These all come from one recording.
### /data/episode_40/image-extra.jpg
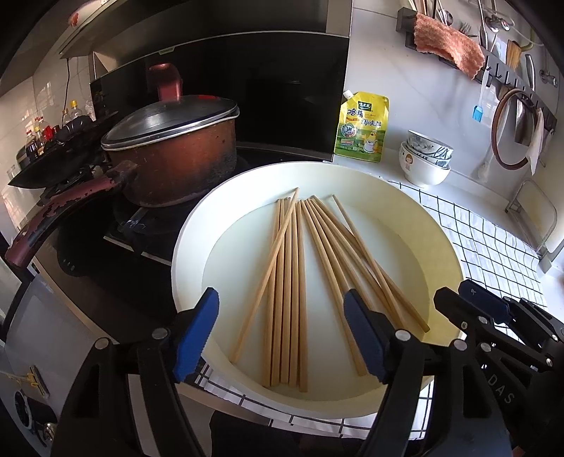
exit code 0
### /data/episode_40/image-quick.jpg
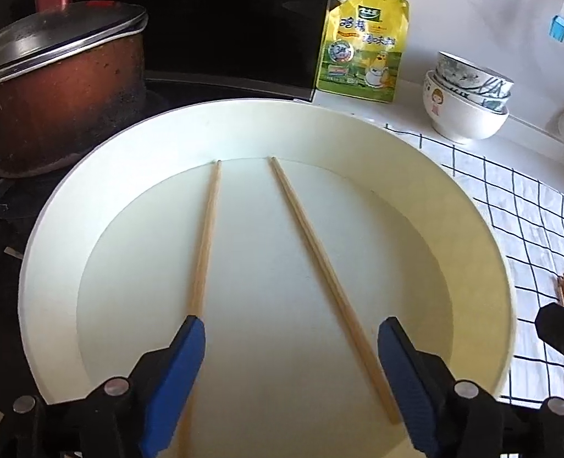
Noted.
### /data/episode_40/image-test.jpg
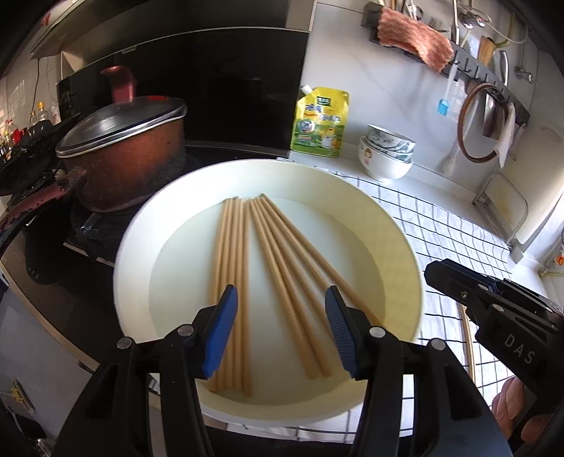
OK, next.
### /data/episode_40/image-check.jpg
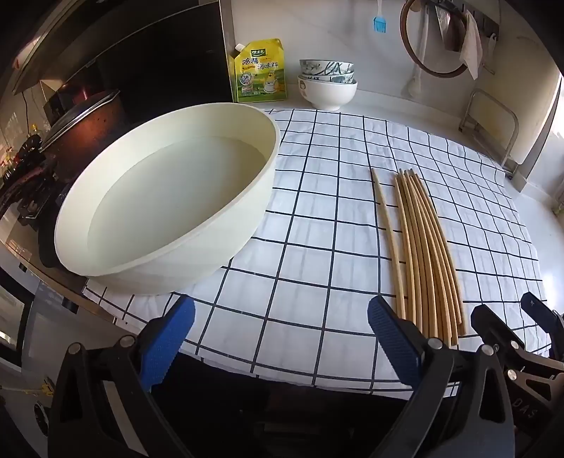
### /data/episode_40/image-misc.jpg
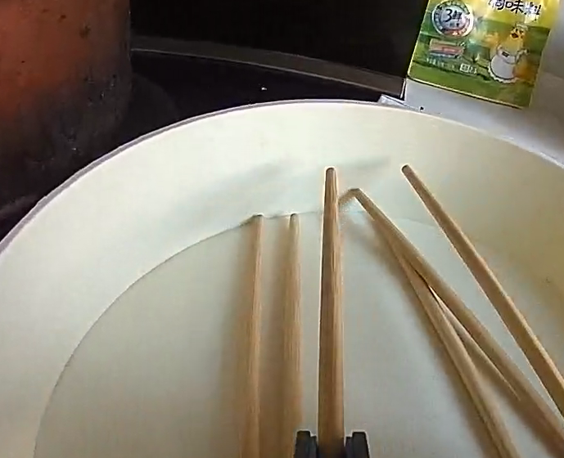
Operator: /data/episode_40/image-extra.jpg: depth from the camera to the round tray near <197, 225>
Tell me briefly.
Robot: Its depth is about 20.7 centimetres.
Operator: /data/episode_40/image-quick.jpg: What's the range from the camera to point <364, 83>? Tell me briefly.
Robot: I'd say 47.1 centimetres.
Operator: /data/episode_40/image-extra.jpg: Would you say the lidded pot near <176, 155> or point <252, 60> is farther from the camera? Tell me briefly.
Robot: It would be point <252, 60>.
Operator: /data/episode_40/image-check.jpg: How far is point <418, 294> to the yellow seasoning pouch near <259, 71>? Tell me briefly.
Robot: Around 55.6 centimetres.
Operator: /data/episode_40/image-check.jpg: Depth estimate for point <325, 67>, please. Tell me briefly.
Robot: The camera is 31.6 centimetres from point <325, 67>.
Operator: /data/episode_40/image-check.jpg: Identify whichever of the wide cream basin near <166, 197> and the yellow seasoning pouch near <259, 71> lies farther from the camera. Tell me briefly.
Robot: The yellow seasoning pouch.
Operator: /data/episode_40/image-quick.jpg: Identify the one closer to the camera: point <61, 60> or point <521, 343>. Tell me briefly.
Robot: Point <61, 60> sits closer.
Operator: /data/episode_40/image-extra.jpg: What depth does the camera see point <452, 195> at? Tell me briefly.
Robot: Somewhere near 42.8 centimetres.
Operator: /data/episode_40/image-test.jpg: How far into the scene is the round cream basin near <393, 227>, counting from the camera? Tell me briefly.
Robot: The round cream basin near <393, 227> sits about 22.5 centimetres away.
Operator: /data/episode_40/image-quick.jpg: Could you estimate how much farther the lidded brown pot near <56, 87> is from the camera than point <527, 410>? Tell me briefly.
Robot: Depth difference is 11.4 centimetres.
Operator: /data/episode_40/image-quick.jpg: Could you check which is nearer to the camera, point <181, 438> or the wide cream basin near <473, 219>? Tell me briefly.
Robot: It's point <181, 438>.
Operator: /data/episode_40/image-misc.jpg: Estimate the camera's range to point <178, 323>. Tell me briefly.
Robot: Approximately 18.7 centimetres.
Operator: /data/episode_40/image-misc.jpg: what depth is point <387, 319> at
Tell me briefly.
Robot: Close to 19.8 centimetres.
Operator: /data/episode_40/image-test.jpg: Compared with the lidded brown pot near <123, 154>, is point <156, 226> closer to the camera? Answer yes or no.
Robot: no
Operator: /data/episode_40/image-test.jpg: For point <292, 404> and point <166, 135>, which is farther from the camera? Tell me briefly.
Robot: It's point <166, 135>.
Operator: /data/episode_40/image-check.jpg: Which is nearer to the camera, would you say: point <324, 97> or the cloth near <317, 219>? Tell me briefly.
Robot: The cloth near <317, 219> is closer.
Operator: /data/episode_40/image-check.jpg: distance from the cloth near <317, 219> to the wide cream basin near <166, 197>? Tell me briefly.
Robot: Close to 17.8 centimetres.
